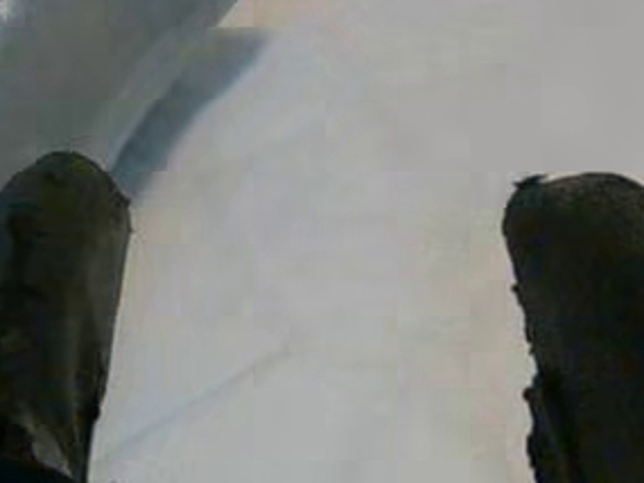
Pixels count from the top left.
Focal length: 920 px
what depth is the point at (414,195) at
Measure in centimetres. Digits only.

33

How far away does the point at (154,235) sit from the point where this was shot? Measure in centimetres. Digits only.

33

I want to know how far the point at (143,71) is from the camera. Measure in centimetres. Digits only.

32

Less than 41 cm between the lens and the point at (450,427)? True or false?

True.

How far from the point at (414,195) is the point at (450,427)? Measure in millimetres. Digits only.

94

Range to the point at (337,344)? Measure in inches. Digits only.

11

